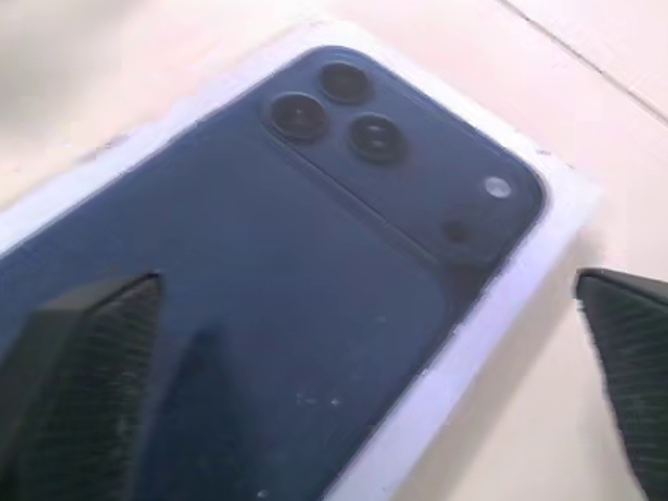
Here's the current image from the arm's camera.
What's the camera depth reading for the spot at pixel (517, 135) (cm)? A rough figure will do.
Approx. 15 centimetres
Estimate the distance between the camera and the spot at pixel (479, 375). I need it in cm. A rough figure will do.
Approx. 12 centimetres
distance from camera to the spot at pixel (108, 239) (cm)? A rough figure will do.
Approx. 11 centimetres
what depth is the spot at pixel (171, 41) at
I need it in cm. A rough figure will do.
Approx. 15 centimetres
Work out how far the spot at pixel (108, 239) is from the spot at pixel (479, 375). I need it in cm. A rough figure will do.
Approx. 7 centimetres
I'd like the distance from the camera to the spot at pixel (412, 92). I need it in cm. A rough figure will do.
Approx. 15 centimetres
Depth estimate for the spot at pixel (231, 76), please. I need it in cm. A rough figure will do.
Approx. 15 centimetres
